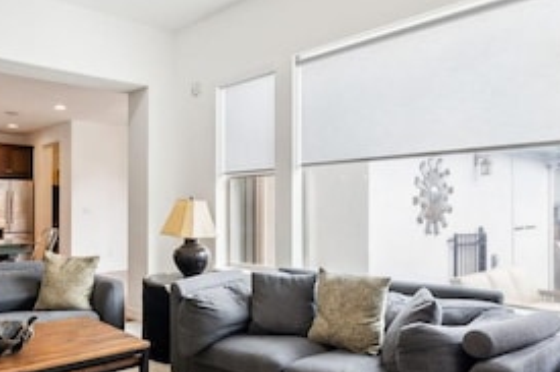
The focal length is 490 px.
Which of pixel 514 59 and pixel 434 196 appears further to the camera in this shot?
pixel 434 196

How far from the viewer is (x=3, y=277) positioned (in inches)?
146

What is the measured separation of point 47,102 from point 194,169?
12.0 feet

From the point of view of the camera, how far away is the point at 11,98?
6.79 m

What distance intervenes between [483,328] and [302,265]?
203 centimetres

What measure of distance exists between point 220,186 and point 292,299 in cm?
179

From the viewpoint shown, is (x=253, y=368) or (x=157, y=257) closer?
(x=253, y=368)

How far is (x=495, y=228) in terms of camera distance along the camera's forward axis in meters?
4.43

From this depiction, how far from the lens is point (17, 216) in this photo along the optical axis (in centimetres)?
971

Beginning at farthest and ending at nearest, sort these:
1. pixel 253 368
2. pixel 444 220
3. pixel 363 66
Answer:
1. pixel 444 220
2. pixel 363 66
3. pixel 253 368

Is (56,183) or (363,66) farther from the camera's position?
(56,183)

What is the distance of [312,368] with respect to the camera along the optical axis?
105 inches

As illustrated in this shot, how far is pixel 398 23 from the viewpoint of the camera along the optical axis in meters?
3.57

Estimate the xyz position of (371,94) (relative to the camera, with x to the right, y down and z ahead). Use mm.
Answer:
(608, -656, 3769)

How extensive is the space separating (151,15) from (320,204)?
2463 mm

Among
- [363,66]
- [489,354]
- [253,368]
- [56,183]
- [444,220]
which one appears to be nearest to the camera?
[489,354]

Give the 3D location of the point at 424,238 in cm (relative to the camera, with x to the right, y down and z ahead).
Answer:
(119, 47, 457)

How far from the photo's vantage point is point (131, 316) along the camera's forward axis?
5.24m

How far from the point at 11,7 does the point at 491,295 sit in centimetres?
417

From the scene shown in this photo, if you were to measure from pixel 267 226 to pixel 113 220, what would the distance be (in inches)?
221

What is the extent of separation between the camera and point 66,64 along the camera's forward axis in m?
4.29

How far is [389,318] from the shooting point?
2978 millimetres

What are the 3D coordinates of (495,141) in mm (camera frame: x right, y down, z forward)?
(1223, -257, 3206)
